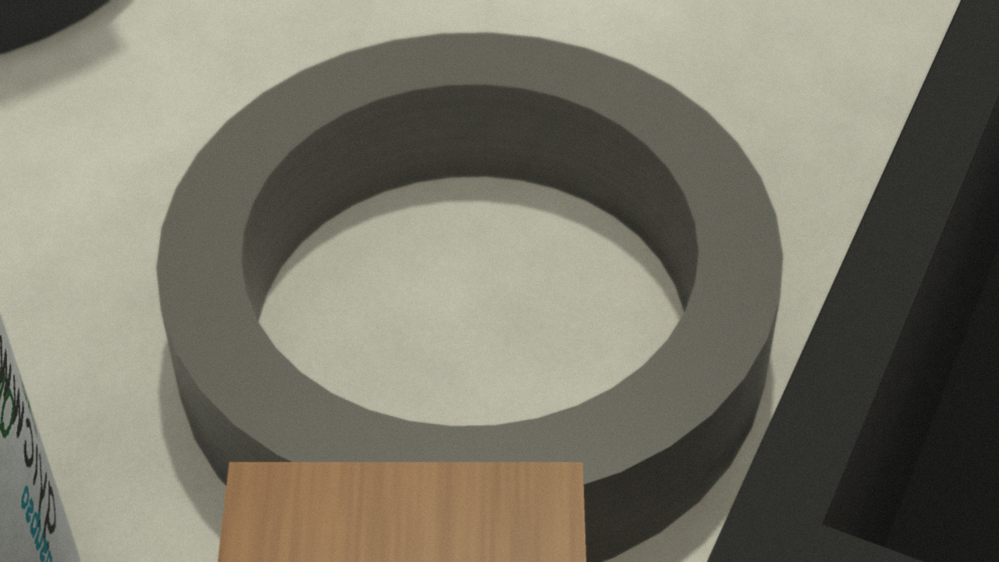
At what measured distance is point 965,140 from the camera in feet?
0.621

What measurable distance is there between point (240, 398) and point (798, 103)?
0.136 metres

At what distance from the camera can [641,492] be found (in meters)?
0.287

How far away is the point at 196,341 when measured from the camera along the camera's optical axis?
0.295 meters

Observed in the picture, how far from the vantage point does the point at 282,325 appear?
328mm

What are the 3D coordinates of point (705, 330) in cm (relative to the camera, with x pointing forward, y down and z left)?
(29.7, 0.8, -3.3)

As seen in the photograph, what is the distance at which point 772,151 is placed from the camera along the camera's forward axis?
1.169 ft

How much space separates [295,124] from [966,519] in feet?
0.435

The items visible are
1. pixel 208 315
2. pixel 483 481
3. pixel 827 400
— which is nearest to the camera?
pixel 827 400

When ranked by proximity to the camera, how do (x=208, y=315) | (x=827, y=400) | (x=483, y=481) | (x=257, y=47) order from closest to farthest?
(x=827, y=400), (x=483, y=481), (x=208, y=315), (x=257, y=47)

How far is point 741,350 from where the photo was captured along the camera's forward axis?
0.964 feet

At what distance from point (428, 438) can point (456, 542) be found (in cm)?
5.1

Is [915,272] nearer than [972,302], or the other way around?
[915,272]

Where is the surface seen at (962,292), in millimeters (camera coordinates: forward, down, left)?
(262, 2, -66)

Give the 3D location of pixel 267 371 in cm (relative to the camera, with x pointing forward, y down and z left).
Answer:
(29.1, 1.4, 3.6)

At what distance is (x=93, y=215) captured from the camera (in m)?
0.346

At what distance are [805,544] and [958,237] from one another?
2.54 inches

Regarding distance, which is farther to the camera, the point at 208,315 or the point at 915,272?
the point at 208,315

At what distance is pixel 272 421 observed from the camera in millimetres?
285

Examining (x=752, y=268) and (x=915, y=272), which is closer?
(x=915, y=272)

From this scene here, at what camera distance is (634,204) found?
1.106 ft

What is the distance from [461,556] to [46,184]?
15.4cm

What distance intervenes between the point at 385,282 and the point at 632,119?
0.175ft
